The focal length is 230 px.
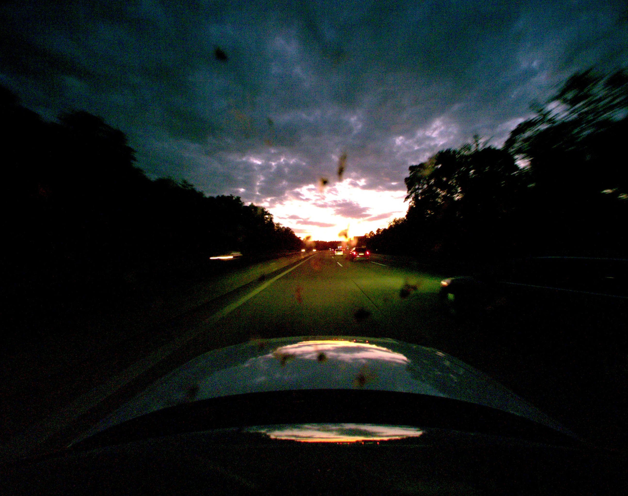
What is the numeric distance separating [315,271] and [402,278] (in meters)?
5.96

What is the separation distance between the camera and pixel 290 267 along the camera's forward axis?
803 inches

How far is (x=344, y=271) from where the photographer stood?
52.9 ft

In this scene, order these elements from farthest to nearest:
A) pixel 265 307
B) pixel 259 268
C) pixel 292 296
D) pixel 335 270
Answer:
pixel 335 270 > pixel 259 268 > pixel 292 296 > pixel 265 307

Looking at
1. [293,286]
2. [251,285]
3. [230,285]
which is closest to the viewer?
[230,285]

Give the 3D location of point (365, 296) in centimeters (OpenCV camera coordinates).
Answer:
(154, 159, 766)

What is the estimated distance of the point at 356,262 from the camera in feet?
81.2

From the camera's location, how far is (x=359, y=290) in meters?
8.54

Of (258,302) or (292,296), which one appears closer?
(258,302)

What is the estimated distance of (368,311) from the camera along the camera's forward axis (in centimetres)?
573

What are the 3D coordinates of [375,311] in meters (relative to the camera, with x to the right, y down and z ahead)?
(1.39, 1.56, 5.77)

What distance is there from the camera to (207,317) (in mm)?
5409

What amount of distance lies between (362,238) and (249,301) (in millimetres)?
40493

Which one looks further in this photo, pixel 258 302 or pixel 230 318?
pixel 258 302

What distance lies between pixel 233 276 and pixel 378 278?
23.1ft

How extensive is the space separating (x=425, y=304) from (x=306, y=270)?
11.3 m

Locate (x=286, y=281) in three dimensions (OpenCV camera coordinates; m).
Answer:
(-1.54, 1.66, 11.52)

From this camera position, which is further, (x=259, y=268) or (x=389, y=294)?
(x=259, y=268)

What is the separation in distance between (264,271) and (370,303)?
8.84m

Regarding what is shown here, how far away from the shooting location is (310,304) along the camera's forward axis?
650cm

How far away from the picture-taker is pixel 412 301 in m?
6.68

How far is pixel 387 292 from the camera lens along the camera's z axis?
814 centimetres

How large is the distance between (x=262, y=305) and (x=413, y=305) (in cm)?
407
